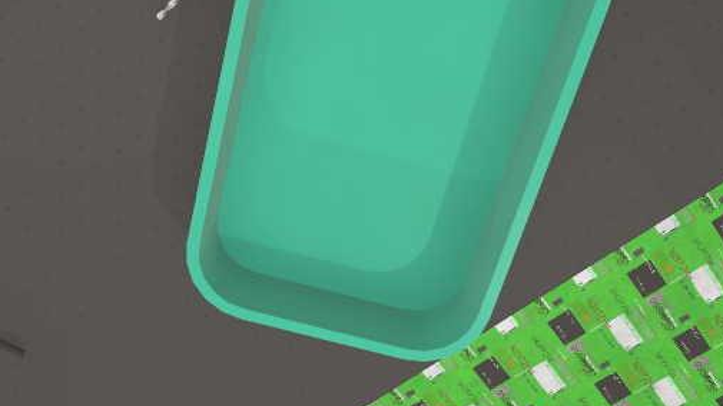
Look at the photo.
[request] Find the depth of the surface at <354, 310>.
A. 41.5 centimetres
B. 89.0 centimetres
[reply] A
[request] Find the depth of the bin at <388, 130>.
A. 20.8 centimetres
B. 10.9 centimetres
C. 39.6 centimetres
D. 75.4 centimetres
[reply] C
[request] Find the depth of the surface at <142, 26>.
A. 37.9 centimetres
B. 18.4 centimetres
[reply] A
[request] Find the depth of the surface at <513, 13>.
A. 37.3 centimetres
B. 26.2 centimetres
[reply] A
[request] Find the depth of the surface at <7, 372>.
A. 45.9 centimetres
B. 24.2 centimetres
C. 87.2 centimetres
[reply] A
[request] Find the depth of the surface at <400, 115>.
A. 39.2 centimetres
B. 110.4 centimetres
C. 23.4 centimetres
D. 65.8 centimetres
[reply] A
